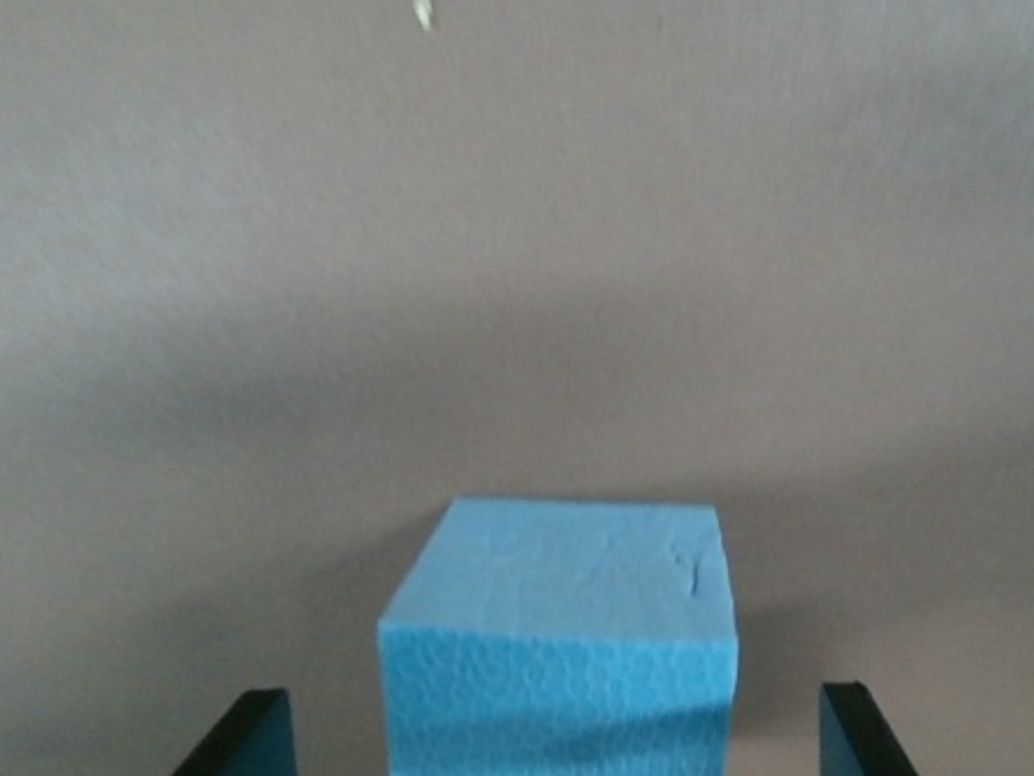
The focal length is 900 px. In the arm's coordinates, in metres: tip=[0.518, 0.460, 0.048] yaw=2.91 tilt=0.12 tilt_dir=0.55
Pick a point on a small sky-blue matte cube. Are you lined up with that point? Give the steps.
Small sky-blue matte cube: pixel (559, 735)
Spot straight below the gripper: (558, 705)
Offset right in the image ≈ 0.003 m
Offset up in the image ≈ 0.007 m (measured parallel to the ground, though from here the point appears below the landing spot)
Image right, in the arm's axes = (cos(yaw), sin(yaw)) = (cos(2.91), sin(2.91)) = (-0.973, 0.230)
Image up, in the arm's axes = (-sin(yaw), cos(yaw)) = (-0.230, -0.973)
Move = offset right × image right + offset up × image up = 0.003 × (-0.973, 0.230) + 0.007 × (-0.230, -0.973) = (-0.005, -0.006) m
New position = tip + move = (0.518, 0.460) + (-0.005, -0.006) = (0.513, 0.454) m
Length of the move = √((-0.005)² + (-0.006)²) = 0.008 m
Lined up (within 0.02 m)? 0.008 < 0.02, so yes
